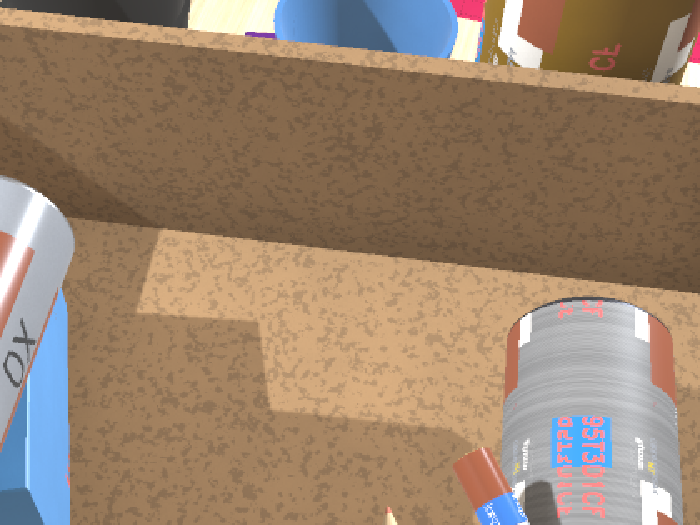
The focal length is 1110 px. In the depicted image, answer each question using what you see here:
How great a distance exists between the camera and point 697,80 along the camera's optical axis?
0.595m

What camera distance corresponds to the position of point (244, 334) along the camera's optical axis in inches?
19.14

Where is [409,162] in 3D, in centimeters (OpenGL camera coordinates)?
(2.5, 4.2, -46.1)

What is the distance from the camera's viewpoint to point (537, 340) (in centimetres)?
42.2

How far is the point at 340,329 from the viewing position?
489 millimetres

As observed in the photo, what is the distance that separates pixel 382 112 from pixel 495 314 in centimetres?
11.3

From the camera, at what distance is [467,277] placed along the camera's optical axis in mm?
508

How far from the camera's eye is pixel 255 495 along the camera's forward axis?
0.441 metres

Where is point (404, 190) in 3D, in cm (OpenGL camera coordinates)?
(2.3, 3.1, -47.6)

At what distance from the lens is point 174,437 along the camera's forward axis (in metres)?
0.455

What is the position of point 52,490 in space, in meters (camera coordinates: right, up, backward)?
(-0.106, -0.081, -0.399)

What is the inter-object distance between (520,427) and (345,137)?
5.41 inches

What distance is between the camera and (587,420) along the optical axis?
0.391 metres

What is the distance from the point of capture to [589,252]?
19.41 inches
